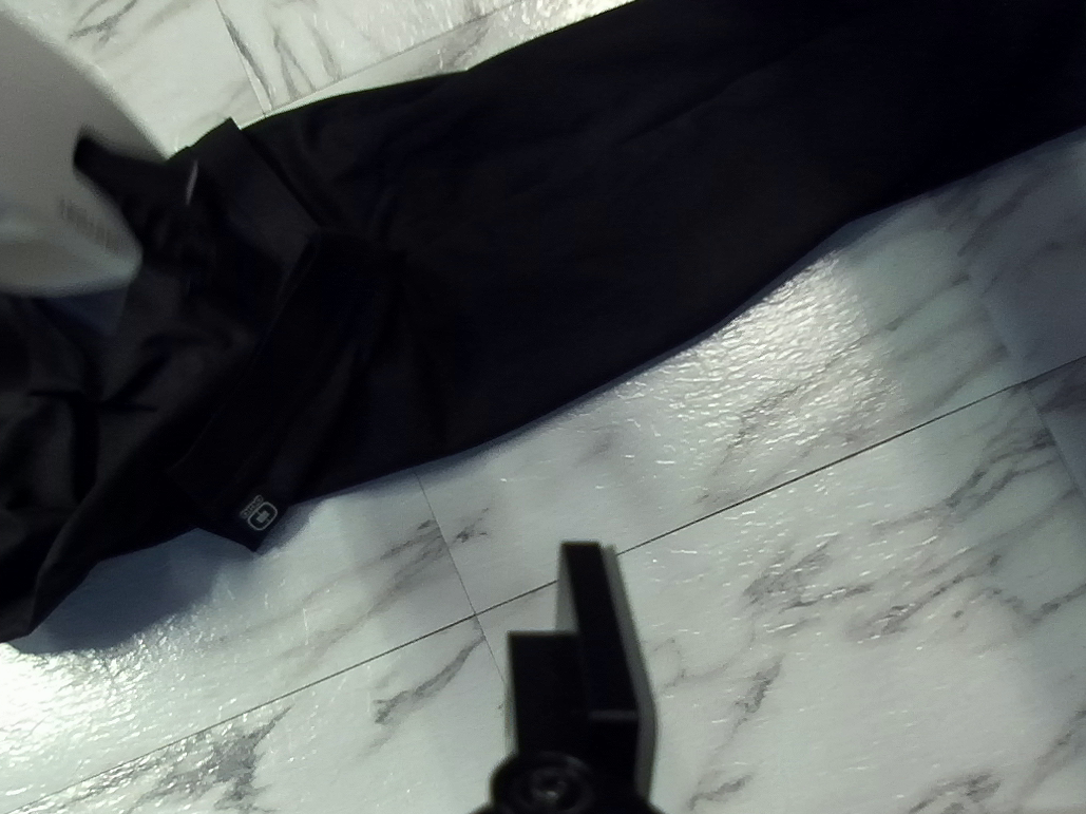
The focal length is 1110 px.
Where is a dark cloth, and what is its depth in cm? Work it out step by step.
Position in the image: (448, 245)
Edges: (391, 87), (519, 426)
Size in pixels = √((519 − 391)² + (426 − 87)²) = 362 px
Actual size ≈ 20.0 cm
Distance = focal length × actual size ÷ size in pixels = 1110 × 20.0 ÷ 362 = 61.3 cm
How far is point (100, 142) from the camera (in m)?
0.366
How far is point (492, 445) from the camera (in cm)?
59.0
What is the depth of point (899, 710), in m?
0.557
